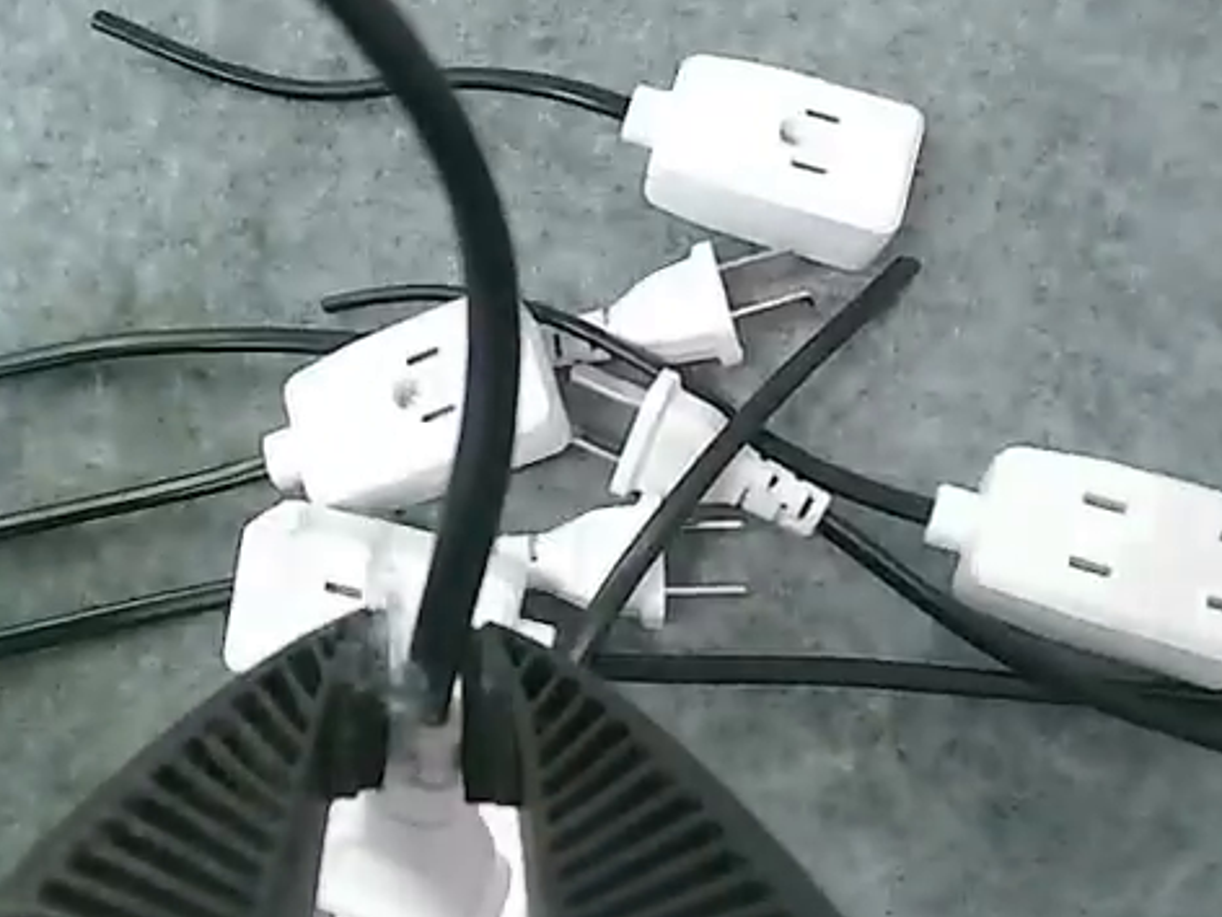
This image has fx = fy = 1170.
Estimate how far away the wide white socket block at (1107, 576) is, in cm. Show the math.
Real size: about 3.2 cm
Edge pixels: (1087, 649), (1138, 470)
Size in the image = sqrt((1138 - 1087)^2 + (649 - 470)^2) = 186 px
Depth = focal length * real size / size in the image = 1170 * 3.2 / 186 = 20.1 cm
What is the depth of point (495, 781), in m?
0.117
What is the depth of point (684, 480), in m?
0.210
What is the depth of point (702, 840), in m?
0.095
